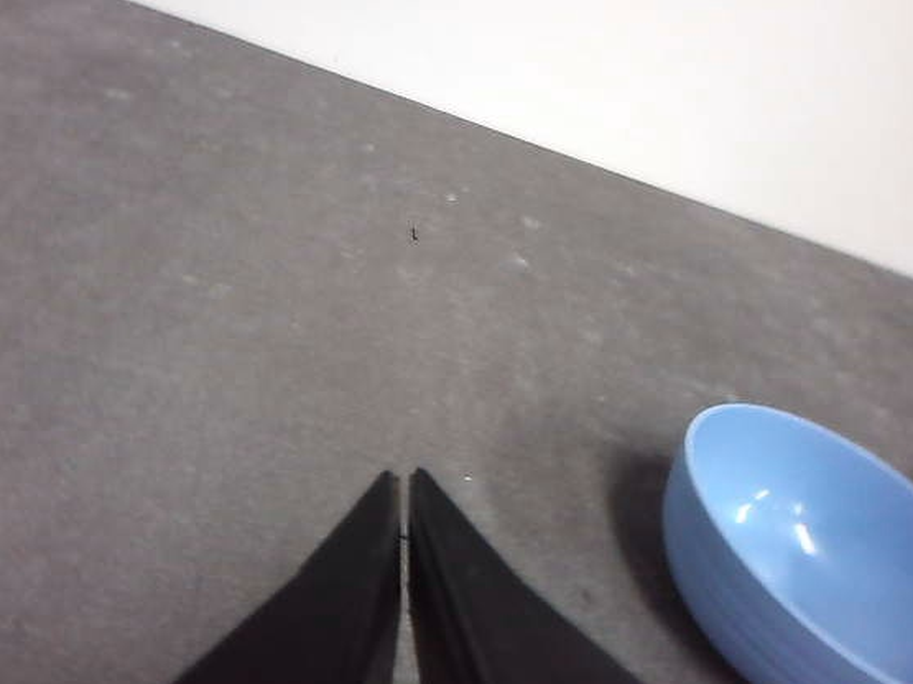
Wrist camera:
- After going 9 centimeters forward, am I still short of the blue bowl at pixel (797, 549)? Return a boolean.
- true
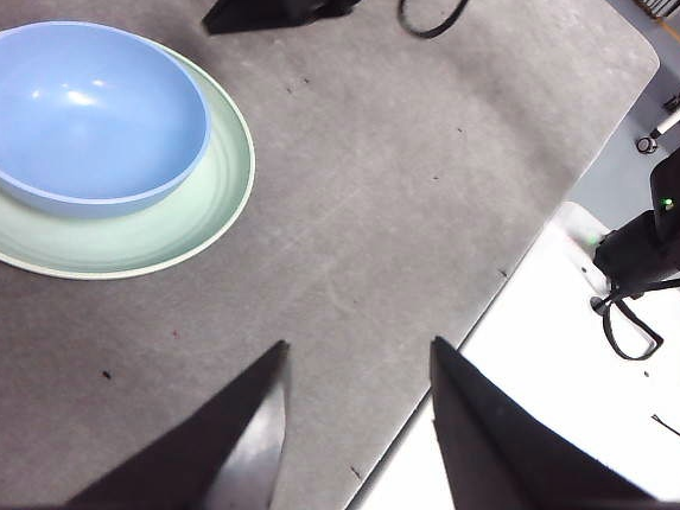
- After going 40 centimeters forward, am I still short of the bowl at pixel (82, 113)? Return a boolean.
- false
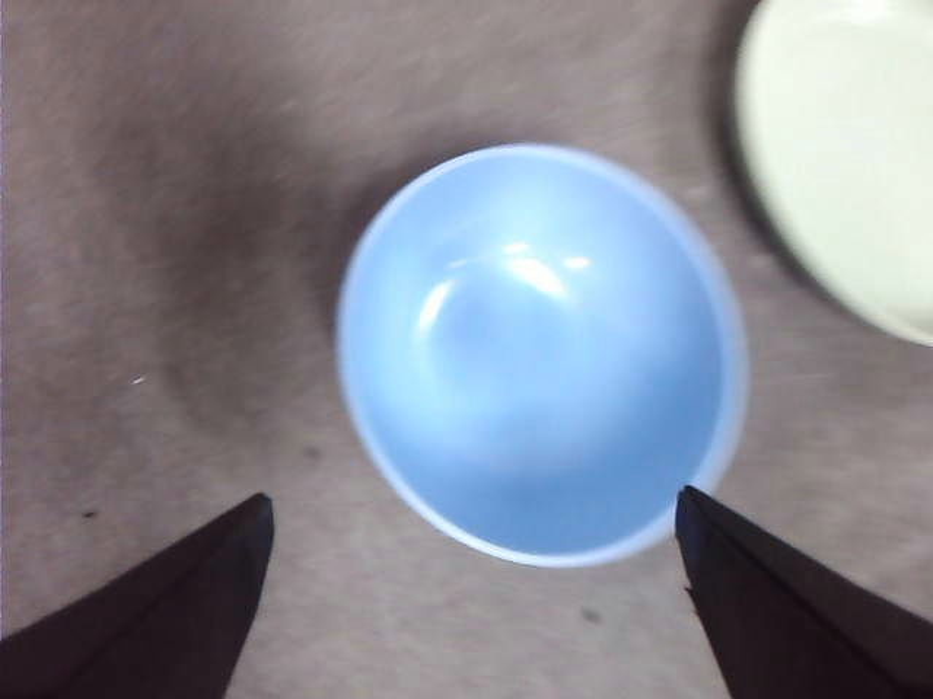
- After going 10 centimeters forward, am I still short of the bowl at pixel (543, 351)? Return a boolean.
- true
